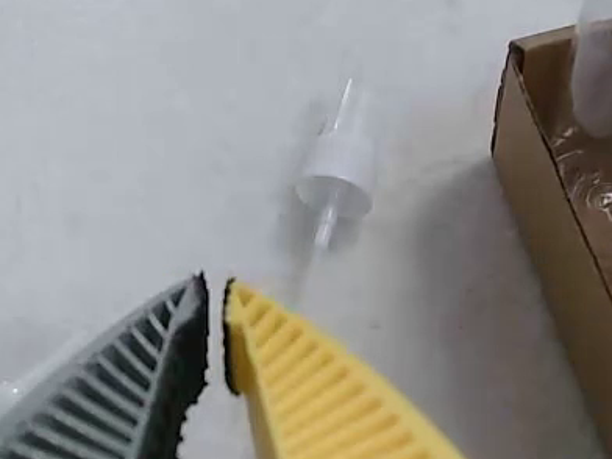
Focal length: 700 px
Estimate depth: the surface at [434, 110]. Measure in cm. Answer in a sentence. The surface at [434, 110] lies at roughly 24.4 cm from the camera.
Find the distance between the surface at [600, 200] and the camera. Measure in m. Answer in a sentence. Along the camera's viewing axis, the surface at [600, 200] is 0.216 m out.
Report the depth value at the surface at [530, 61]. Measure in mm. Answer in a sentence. The camera sees the surface at [530, 61] at a depth of 189 mm.
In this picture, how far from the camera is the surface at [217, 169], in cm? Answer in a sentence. The distance from the camera to the surface at [217, 169] is 24.0 cm.
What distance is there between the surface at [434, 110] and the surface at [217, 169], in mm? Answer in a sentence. The actual distance between the surface at [434, 110] and the surface at [217, 169] is close to 77 mm.
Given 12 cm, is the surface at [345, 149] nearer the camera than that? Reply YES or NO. NO.
